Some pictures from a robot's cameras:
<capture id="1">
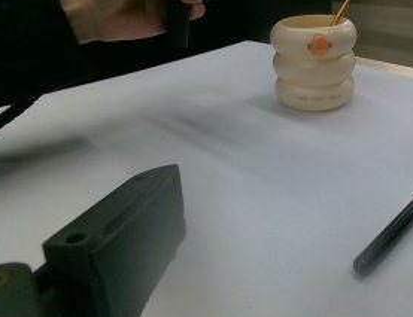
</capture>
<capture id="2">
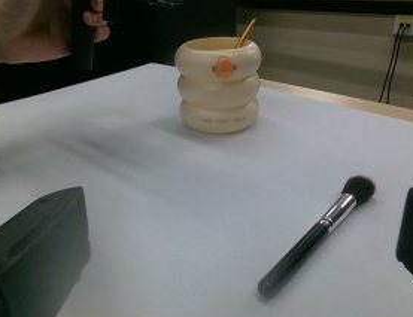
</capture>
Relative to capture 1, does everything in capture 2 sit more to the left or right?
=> left
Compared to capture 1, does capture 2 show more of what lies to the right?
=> yes
